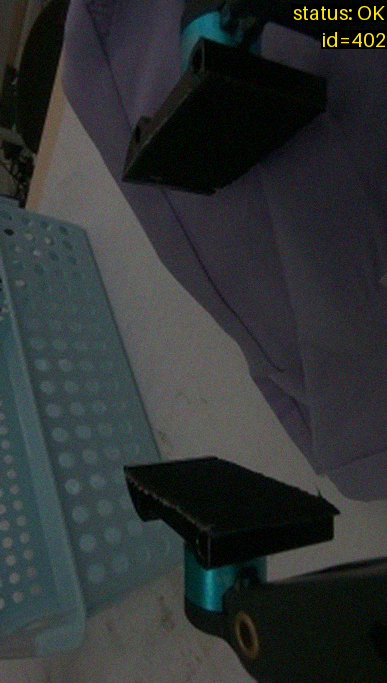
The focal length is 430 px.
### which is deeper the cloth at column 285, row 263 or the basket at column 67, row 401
basket

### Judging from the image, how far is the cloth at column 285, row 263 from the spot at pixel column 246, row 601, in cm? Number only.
8.1

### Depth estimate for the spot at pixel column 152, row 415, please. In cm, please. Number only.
28.6

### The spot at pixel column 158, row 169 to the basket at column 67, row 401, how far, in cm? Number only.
18.7

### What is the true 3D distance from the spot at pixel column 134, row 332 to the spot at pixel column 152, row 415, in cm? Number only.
6.0

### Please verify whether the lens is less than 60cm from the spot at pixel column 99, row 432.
Yes.

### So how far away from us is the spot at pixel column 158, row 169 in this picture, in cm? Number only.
9.5

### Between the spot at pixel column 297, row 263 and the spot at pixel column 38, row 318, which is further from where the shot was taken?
spot at pixel column 38, row 318

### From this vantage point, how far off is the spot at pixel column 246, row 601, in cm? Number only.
6.5

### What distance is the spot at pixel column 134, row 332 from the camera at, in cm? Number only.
30.3

